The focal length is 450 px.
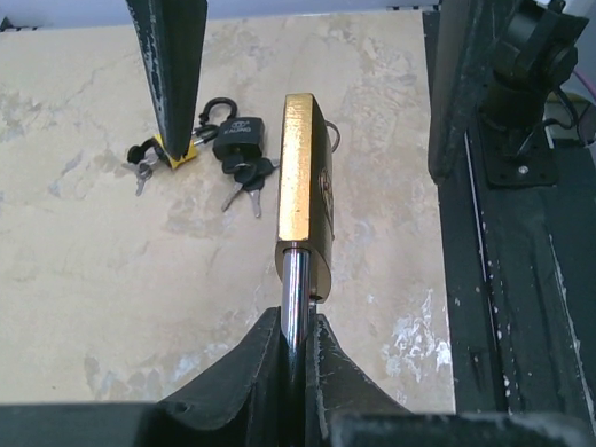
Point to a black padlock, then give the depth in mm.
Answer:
(238,141), 514 mm

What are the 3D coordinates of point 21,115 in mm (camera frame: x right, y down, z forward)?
(-383, -149, 642)

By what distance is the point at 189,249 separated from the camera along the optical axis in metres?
0.476

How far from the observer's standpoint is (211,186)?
1.710 feet

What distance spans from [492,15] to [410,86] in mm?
470

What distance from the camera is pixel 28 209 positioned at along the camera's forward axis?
540mm

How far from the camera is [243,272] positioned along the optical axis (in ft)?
1.483

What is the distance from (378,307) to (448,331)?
66 mm

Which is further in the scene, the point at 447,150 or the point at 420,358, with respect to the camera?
the point at 420,358

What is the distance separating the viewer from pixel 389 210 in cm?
47.0

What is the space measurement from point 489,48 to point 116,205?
477 millimetres

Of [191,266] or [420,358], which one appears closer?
[420,358]

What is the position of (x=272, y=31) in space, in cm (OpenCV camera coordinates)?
(-3.7, -28.2, 67.3)

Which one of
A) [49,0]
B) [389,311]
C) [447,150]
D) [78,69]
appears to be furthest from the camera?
[49,0]

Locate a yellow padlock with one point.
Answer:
(190,151)

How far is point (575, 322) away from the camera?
369mm

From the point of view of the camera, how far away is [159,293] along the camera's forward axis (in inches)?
17.78

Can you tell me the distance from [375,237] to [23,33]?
688 millimetres

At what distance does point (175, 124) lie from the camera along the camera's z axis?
0.155m
